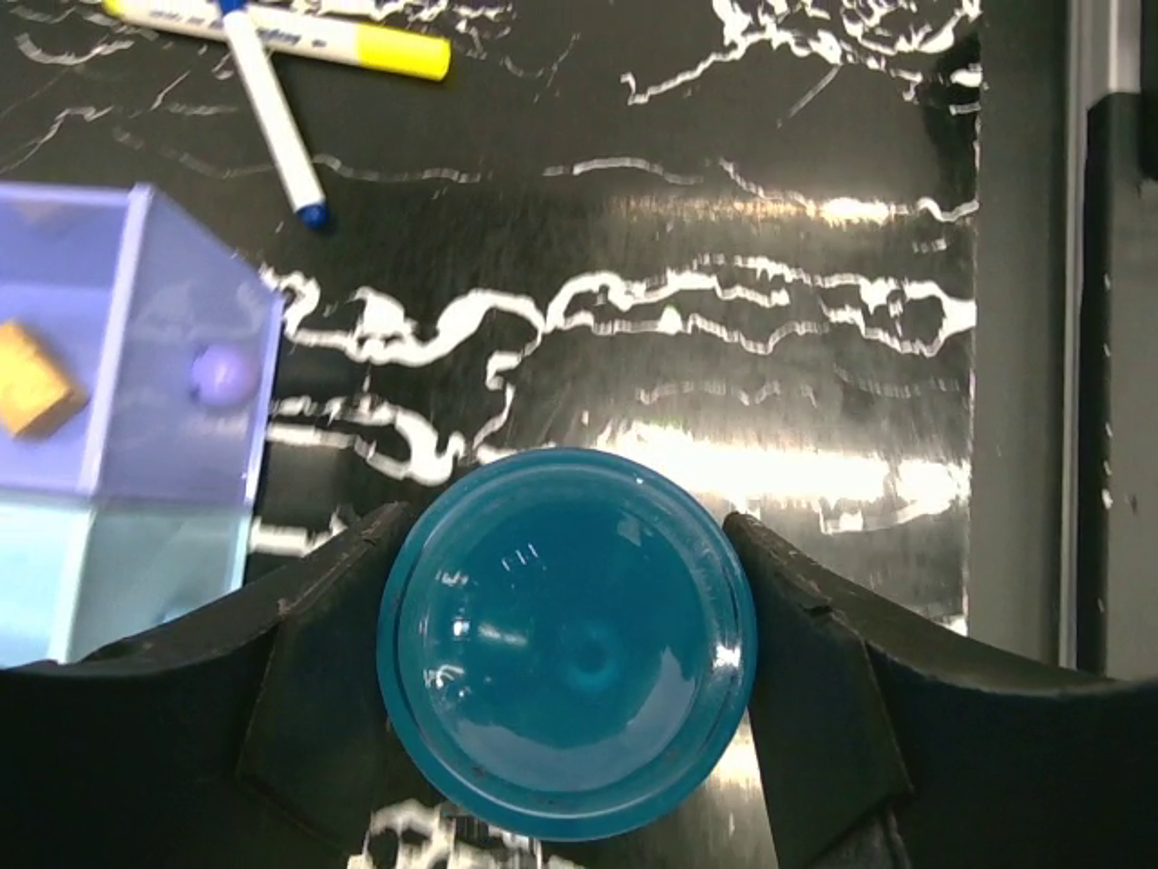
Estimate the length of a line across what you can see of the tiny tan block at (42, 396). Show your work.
Physical size ≈ 3.2 cm
Edge pixels: (42, 341), (42, 437)
Apparent size = 437 − 341 = 96 px
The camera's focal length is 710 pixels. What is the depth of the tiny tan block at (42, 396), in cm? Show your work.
Depth = focal length × physical size ÷ apparent size = 710 × 3.2 ÷ 96 = 23.7 cm
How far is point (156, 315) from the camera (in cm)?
17.4
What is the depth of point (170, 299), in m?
0.179
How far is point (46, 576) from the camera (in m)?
0.230
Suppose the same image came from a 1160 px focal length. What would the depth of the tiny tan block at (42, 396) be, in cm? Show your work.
Depth = focal length × physical size ÷ apparent size = 1160 × 3.2 ÷ 96 = 38.7 cm
